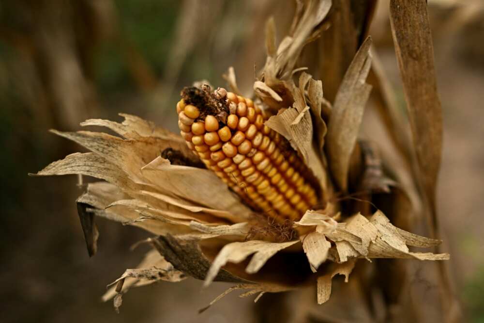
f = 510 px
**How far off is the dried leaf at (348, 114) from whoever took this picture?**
37.1 centimeters

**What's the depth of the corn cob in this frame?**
33.8 centimeters

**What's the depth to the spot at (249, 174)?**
34.8 centimeters

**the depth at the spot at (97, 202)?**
36.1 centimeters

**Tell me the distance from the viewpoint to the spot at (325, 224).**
33.4 centimeters

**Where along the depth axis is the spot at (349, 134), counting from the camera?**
37.4 centimeters

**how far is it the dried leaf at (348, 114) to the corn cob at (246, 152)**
8.6 centimeters

